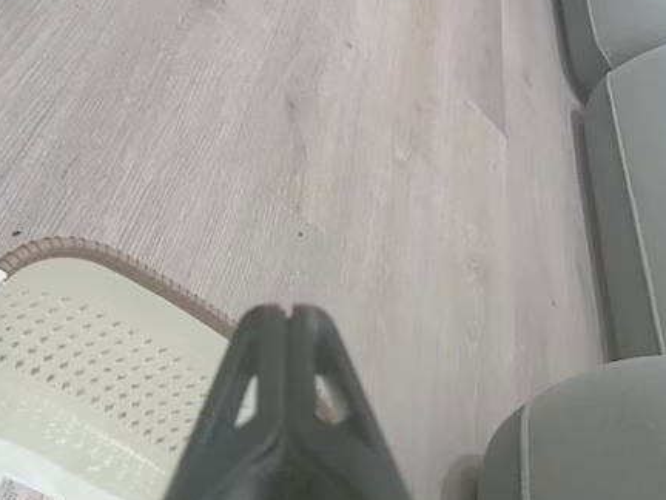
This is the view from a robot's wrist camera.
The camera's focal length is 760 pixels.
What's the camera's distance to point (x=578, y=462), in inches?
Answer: 29
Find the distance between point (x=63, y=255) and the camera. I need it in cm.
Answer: 44
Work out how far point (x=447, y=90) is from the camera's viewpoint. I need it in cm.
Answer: 141
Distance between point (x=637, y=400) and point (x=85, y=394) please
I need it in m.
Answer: 0.53
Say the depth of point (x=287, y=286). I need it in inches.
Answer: 32
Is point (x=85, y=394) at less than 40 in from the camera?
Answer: Yes
